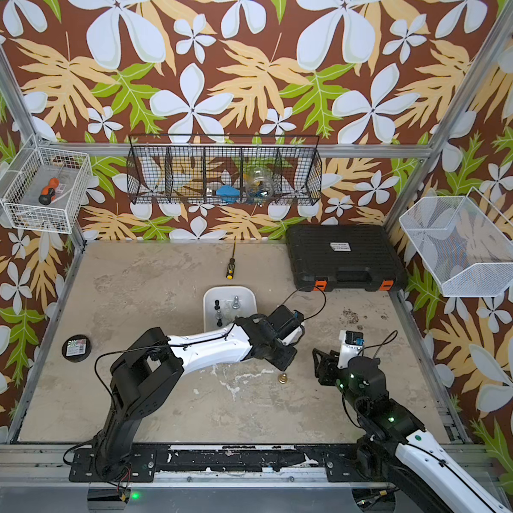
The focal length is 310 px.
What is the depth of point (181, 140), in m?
0.940
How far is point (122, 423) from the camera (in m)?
0.543
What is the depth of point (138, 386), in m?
0.502
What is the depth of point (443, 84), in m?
0.830
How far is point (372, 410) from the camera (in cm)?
62.7
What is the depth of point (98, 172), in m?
1.031
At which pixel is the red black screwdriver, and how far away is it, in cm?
(48, 193), 81.2 cm
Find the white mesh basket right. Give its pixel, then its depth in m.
(469, 246), 0.827 m
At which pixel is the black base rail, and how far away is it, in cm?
(334, 467), 75.3 cm
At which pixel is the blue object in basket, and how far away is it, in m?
(229, 193), 0.965 m
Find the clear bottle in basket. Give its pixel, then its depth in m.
(259, 187), 0.987 m
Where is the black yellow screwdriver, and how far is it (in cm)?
(230, 274), 111.1 cm
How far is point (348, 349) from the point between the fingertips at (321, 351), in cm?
11.2
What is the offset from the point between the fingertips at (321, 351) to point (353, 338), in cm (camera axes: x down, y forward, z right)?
-5.9, -12.3, 3.2
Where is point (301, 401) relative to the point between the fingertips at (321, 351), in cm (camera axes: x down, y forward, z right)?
14.1, 1.3, -5.1
